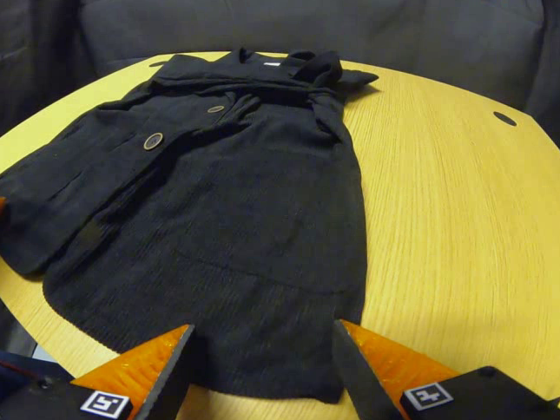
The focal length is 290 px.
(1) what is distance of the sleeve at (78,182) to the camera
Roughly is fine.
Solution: It's roughly 23 cm from the lens.
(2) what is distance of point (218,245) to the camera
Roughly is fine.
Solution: It's roughly 18 cm from the lens.
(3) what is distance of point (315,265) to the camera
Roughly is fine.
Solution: It's roughly 17 cm from the lens.
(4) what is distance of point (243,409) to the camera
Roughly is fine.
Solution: It's roughly 11 cm from the lens.
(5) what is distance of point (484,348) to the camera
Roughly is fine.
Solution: It's roughly 13 cm from the lens.
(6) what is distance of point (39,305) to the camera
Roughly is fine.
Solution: It's roughly 14 cm from the lens.
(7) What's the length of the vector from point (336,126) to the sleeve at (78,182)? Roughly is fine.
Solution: The distance is about 27 cm.
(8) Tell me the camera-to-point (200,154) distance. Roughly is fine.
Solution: I'd estimate 26 cm.
